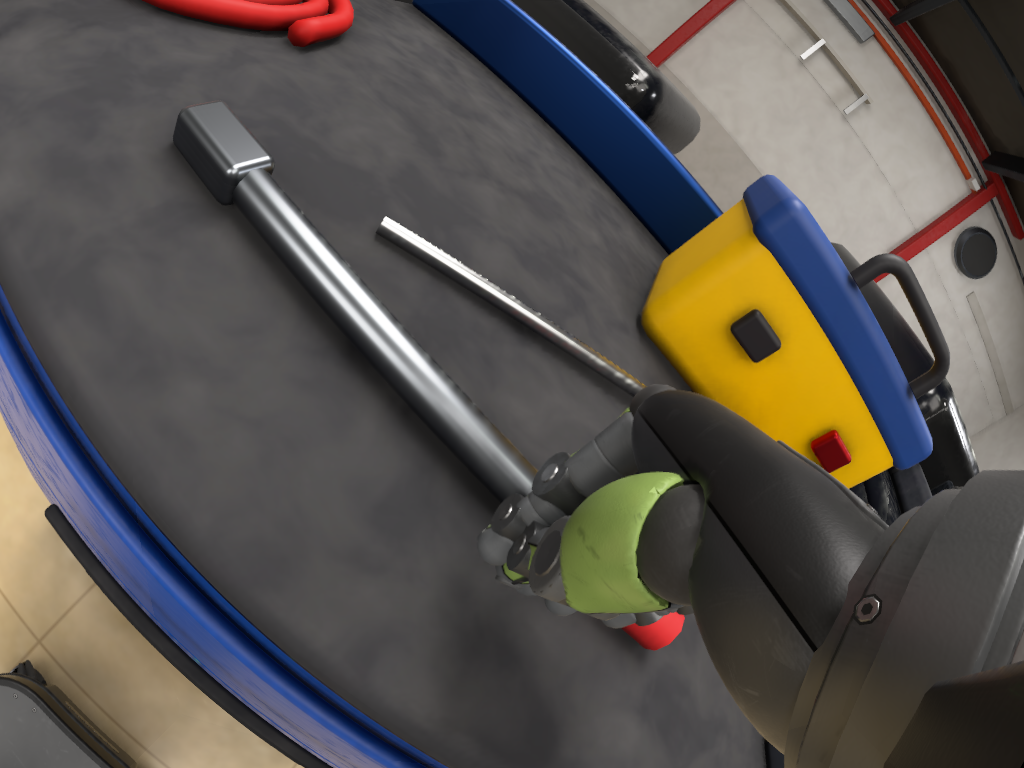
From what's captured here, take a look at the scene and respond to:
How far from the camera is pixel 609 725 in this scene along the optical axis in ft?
0.618

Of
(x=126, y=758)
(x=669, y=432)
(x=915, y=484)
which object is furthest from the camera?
(x=915, y=484)

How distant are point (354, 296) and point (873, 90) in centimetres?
665.7

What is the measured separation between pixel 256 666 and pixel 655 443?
21.6 centimetres

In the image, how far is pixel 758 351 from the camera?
359 mm

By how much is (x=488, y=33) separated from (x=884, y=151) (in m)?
6.289

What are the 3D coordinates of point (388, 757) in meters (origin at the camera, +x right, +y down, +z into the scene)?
(-0.066, 0.198, 0.201)

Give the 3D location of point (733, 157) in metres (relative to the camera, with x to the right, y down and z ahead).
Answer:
(2.706, -2.767, 5.101)

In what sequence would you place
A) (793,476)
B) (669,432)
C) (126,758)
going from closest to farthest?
(793,476), (669,432), (126,758)

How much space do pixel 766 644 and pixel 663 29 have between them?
21.341ft

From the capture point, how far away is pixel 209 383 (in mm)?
155

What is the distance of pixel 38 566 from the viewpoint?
635 millimetres

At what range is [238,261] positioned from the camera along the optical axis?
7.35 inches

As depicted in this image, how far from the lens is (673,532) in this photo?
0.265 feet

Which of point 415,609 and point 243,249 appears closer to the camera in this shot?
point 415,609

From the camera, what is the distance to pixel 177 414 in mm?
141

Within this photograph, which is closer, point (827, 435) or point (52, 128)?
point (52, 128)

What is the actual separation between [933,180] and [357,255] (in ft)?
22.852

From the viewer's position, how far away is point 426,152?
1.110 ft

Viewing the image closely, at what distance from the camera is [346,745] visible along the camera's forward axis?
0.206 meters

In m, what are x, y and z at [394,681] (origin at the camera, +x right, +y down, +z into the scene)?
(-0.041, 0.103, 0.145)

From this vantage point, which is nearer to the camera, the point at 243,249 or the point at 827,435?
the point at 243,249

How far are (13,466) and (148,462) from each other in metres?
1.157
